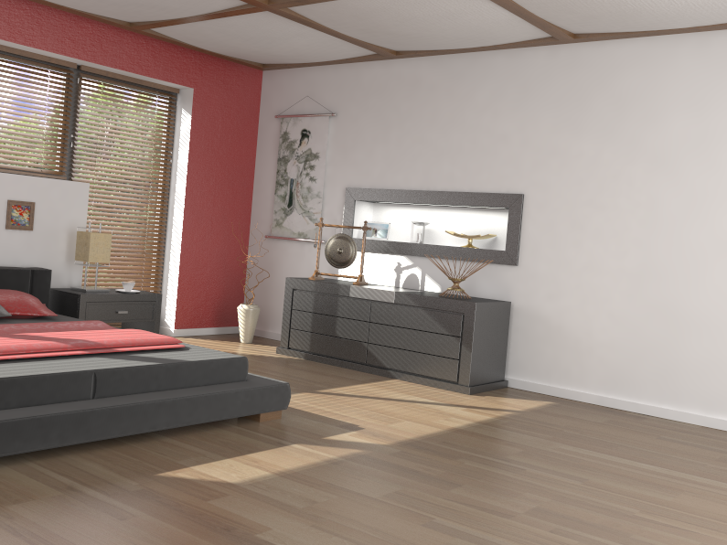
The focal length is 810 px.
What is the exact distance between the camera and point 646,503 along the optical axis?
333cm

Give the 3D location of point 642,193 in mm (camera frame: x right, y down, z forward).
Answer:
(1792, -511, 5286)

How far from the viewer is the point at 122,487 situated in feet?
9.50

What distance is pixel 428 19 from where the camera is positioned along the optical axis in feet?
16.2

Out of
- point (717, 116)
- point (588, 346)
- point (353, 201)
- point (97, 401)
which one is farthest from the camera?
point (353, 201)

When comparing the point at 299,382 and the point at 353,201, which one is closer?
the point at 299,382

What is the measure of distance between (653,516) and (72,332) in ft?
9.24

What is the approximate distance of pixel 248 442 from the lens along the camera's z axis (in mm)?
3678

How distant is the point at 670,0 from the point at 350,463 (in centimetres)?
286

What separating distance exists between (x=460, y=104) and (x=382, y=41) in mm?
822

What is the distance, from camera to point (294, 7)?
5090mm

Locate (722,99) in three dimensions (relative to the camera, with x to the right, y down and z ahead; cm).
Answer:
(219, -106, 500)

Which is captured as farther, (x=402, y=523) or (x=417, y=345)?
(x=417, y=345)

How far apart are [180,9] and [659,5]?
9.53 feet

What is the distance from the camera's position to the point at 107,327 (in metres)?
4.54

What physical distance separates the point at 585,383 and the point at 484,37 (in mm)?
2388

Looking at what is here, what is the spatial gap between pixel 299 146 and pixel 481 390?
279cm

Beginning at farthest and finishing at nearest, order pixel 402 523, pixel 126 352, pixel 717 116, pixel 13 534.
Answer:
1. pixel 717 116
2. pixel 126 352
3. pixel 402 523
4. pixel 13 534

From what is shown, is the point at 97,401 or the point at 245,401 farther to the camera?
the point at 245,401

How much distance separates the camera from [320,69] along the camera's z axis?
6940 millimetres

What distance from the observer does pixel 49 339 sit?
12.4ft

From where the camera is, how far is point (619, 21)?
15.4 feet

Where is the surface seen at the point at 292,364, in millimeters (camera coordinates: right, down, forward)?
(-524, 672, 5943)
